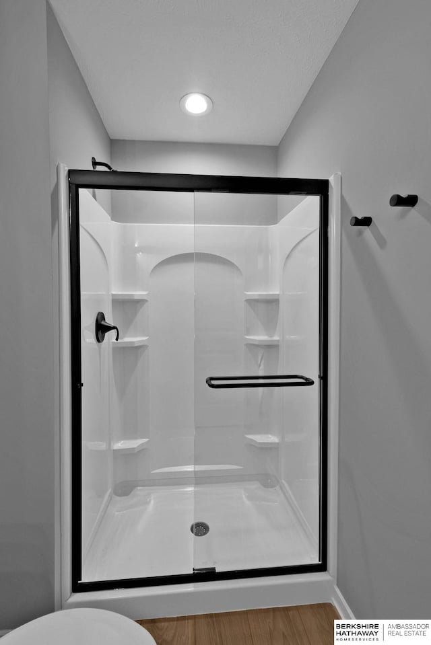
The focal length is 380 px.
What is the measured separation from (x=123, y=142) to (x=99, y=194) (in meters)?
0.96

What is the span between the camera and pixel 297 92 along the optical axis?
2039mm

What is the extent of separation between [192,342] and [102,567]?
1270mm

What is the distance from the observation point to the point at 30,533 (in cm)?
152

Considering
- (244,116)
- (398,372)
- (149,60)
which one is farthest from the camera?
(244,116)

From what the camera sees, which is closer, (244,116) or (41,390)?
(41,390)

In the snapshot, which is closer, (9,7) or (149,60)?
(9,7)

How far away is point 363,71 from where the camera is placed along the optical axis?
4.65ft

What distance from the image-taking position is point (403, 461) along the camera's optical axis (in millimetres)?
1192

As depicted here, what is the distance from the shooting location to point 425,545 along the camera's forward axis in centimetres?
108

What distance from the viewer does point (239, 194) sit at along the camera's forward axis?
5.41ft

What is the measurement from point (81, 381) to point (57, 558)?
2.32 feet

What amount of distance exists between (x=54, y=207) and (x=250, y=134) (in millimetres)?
1564

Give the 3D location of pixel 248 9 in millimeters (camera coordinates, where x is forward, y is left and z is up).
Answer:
(1487, -130, 1218)

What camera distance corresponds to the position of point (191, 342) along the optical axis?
2.43 m

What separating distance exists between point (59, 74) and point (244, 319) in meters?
1.27

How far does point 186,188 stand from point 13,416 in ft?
3.83

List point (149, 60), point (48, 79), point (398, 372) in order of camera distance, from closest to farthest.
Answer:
point (398, 372)
point (48, 79)
point (149, 60)

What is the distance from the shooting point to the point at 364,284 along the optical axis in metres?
1.44

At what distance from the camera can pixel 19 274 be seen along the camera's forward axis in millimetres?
1486

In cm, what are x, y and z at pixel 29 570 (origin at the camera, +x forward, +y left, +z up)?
(152, 74, -99)

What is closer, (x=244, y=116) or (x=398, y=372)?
(x=398, y=372)

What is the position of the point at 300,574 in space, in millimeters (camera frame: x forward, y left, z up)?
(1709, -378, -1126)
